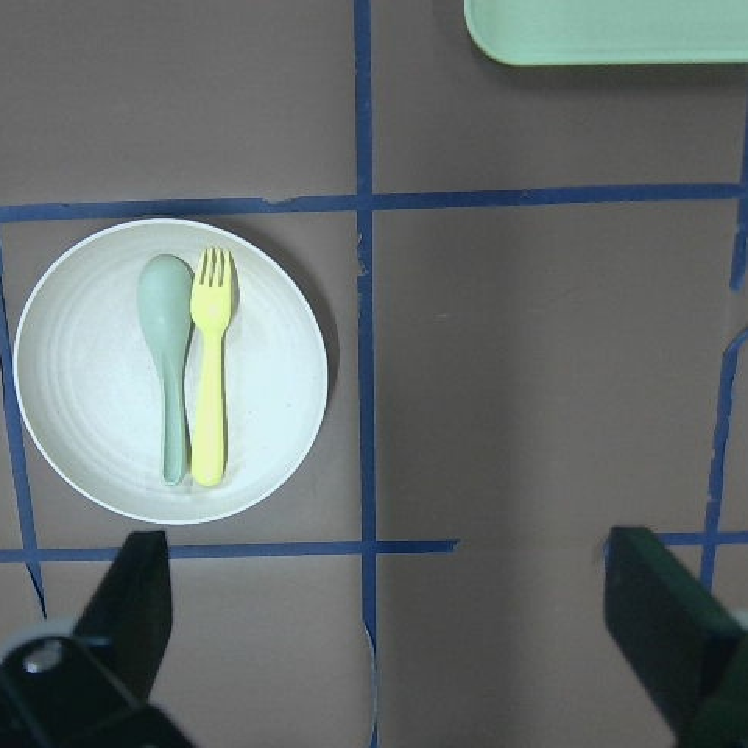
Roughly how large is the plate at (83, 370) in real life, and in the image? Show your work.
Physical size: about 19.7 cm
Edge pixels: (14, 371), (326, 371)
Size in the image = 326 - 14 = 312 px
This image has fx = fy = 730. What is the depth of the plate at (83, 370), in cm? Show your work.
Depth = focal length * physical size / size in the image = 730 * 19.7 / 312 = 46.1 cm
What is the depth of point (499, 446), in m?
0.495
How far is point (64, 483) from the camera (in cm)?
50.6
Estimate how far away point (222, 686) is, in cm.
53.9
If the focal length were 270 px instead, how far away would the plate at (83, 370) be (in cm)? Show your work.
Depth = focal length * physical size / size in the image = 270 * 19.7 / 312 = 17.0 cm
